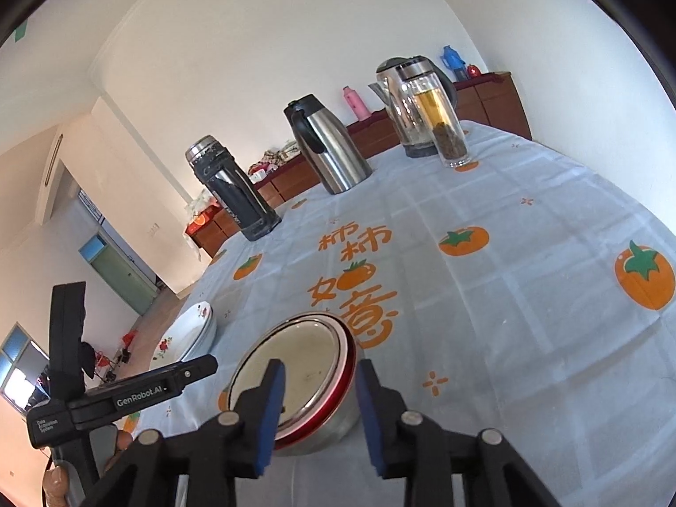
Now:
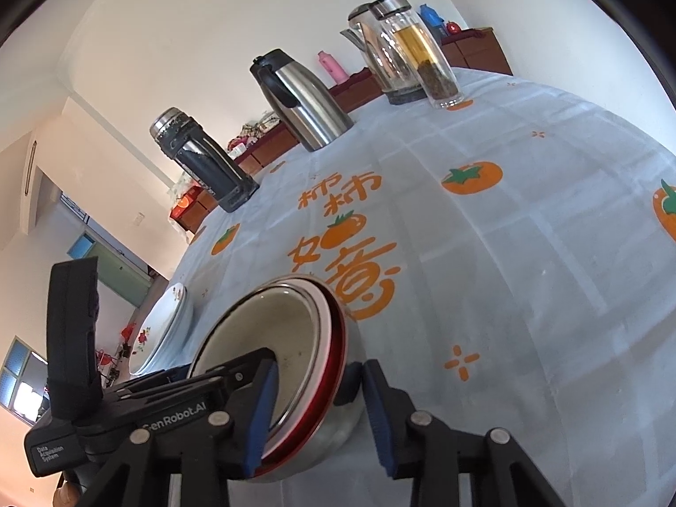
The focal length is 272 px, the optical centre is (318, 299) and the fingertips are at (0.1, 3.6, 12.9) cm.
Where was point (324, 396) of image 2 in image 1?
[334, 401]
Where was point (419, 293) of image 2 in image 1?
[411, 332]
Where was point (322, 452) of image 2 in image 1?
[327, 438]
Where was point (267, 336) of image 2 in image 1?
[297, 358]
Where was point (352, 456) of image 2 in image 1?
[351, 447]
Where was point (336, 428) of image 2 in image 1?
[338, 422]
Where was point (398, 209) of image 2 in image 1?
[402, 263]
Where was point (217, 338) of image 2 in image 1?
[256, 359]
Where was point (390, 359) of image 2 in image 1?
[384, 379]
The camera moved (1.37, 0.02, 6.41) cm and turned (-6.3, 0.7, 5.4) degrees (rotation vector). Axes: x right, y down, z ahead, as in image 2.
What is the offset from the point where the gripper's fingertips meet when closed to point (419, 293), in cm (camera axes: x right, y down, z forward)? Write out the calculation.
In image 1: (411, 332)
Lens distortion: too large to triangulate
Estimated depth: about 17.9 cm
Right of the camera: about 7.0 cm
Down from the camera: about -0.4 cm
Offset = (right, down, depth) - fingertips = (7.0, -0.4, 17.9) - (0.1, 3.6, 12.9) = (6.9, -4.0, 5.0) cm
Between the fingers? no
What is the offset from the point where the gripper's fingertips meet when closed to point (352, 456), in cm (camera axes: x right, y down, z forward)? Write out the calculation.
In image 1: (351, 447)
Lens distortion: significant, but it mostly cancels in the depth
Corrected for the turn = (351, 447) rotated by (6.3, -0.7, -5.4) degrees = (358, 407)
Shift in y = 407 - 456 = -49 px
Pixels from centre = 407 - 299 = 108 px
Depth = (focal length * move down - pixels from centre * move ahead) / shift = (272 * 0.02 - 108 * 6.41) / (-49) = (5.44 - 692.28) / (-49) = -686.84 / (-49) = 14.0 cm
Right of the camera: about 2.1 cm
Down from the camera: about 9.3 cm
Offset = (right, down, depth) - fingertips = (2.1, 9.3, 14.0) - (0.1, 3.6, 12.9) = (2.0, 5.7, 1.1) cm
Between the fingers? no
